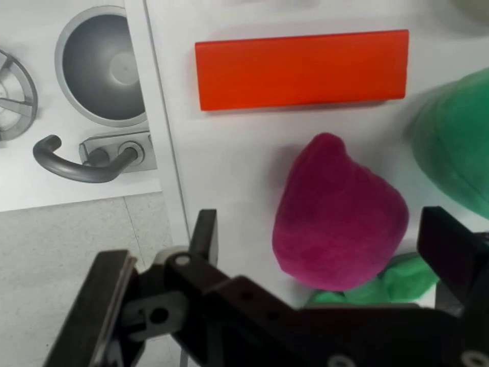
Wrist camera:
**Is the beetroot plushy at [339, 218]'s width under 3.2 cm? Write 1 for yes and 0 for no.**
0

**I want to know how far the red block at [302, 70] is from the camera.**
Roughly 16.4 cm from the viewpoint.

